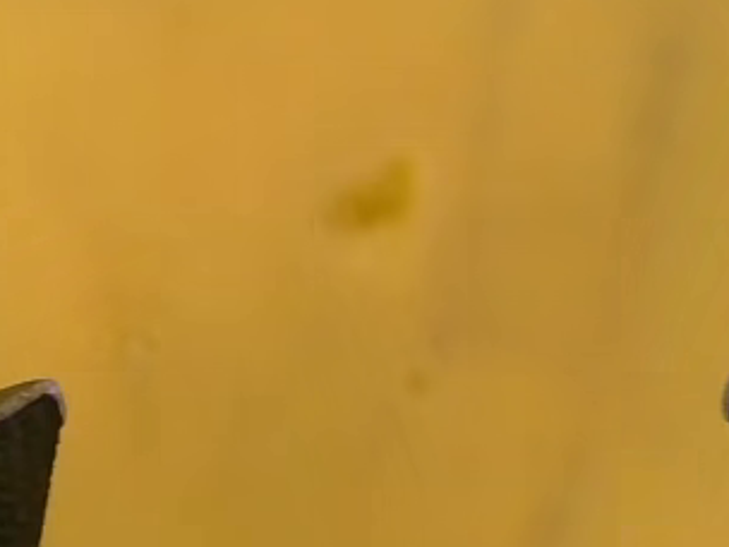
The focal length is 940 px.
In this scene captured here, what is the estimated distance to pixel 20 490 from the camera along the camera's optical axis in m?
0.086

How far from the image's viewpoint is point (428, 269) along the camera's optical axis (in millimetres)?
165

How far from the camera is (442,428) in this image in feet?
0.510

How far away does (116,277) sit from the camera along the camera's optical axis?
6.32 inches

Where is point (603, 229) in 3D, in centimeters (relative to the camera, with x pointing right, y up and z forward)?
(4.2, 0.8, 16.8)

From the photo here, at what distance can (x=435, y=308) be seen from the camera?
16.3 centimetres

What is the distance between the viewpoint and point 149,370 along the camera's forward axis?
15.5 centimetres

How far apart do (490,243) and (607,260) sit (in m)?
0.021

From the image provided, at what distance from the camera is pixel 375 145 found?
17.1 cm

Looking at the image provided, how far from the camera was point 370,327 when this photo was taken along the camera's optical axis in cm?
16.1

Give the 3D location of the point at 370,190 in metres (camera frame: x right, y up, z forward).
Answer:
(0.001, 0.014, 0.169)

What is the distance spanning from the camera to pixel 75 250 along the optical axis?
16.1 centimetres

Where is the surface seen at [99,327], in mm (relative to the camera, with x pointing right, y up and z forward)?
(-45, -9, 157)
